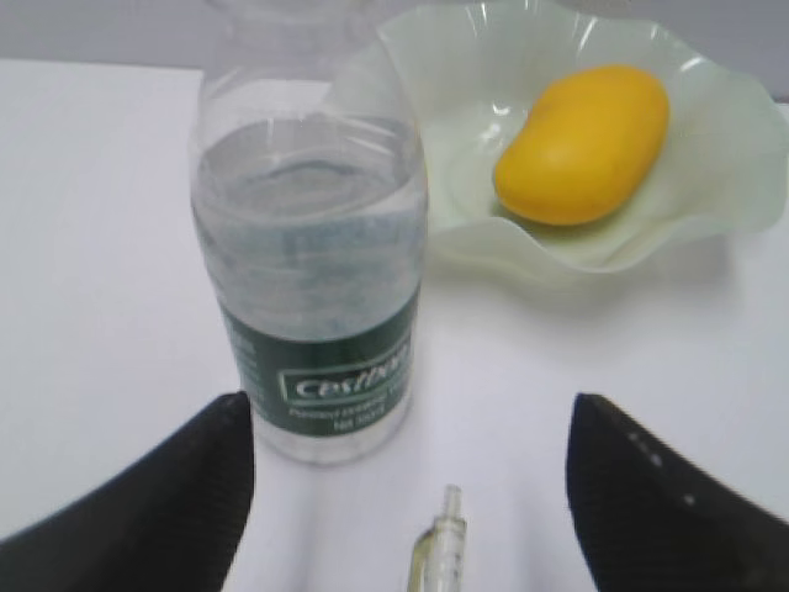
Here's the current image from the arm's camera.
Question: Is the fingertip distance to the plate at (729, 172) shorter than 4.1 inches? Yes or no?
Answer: No

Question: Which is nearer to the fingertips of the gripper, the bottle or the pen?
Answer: The bottle

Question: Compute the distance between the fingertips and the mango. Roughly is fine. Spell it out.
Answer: Seven inches

